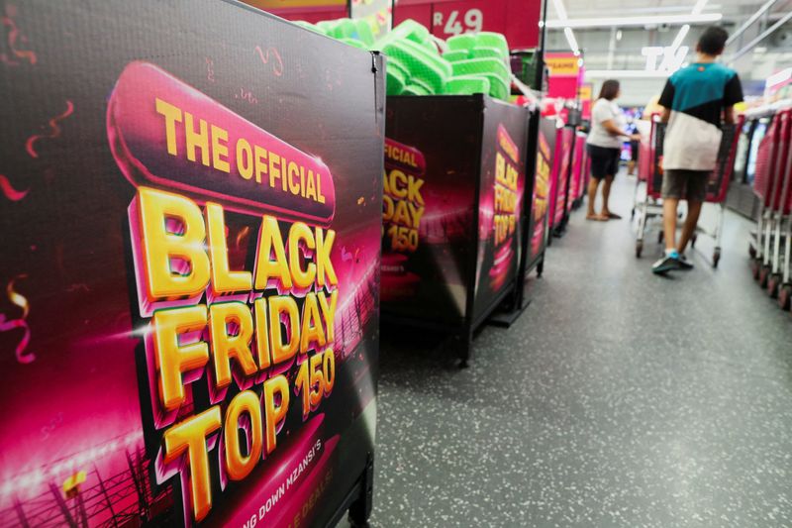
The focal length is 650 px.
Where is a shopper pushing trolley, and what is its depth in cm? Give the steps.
Location: (694, 140)
Edges: (666, 272), (714, 27)
Apparent size = √((714 − 666)² + (272 − 27)²) = 250 px
Real size ≈ 152.4 cm
Distance from the camera = focal length × real size / apparent size = 650 × 152.4 / 250 = 396.2 cm
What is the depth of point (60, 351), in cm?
113.8
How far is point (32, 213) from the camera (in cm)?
110.1
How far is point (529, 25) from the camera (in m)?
3.58
